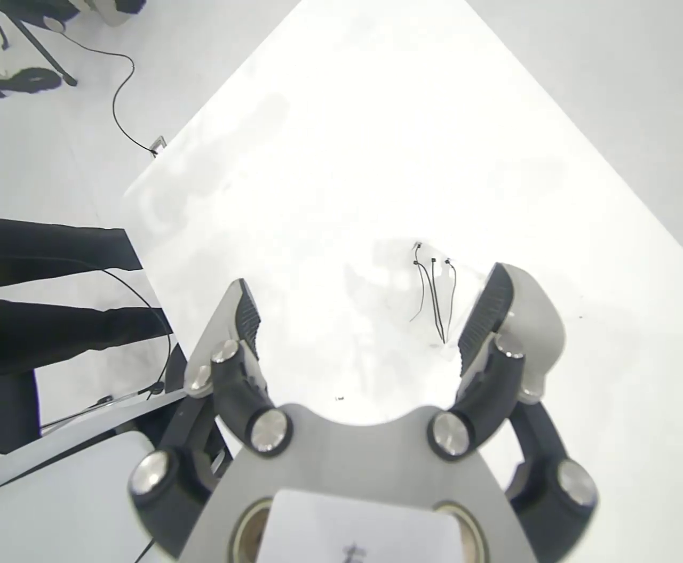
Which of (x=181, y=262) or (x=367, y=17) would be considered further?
(x=181, y=262)

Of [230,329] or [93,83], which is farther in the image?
[93,83]

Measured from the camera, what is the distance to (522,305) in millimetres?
82

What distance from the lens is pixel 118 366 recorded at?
132.3 cm

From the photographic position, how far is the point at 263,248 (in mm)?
337

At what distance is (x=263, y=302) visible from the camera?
338 mm

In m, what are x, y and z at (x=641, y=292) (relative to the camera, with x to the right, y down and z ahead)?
(0.263, 0.028, 0.224)

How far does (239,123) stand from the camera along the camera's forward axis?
34.9cm

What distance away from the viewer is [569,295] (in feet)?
0.786

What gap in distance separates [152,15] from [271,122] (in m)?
1.868

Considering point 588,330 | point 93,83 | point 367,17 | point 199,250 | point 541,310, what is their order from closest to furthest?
point 541,310 < point 588,330 < point 367,17 < point 199,250 < point 93,83

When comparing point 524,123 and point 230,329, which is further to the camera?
point 524,123

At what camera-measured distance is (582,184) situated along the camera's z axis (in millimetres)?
238

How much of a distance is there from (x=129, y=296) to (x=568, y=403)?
1.899 m

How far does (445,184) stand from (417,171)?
0.037 metres

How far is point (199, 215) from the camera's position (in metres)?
0.369

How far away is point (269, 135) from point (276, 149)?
24 mm

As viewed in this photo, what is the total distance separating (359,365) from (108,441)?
1.232ft

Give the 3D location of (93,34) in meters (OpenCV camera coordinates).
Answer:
(-1.658, -1.417, 1.443)

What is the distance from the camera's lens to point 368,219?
297 millimetres

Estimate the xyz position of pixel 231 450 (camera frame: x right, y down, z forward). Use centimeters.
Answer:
(-19.7, 28.3, 36.0)

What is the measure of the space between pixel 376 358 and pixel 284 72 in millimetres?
404

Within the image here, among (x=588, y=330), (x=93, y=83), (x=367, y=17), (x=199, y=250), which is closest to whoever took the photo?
(x=588, y=330)
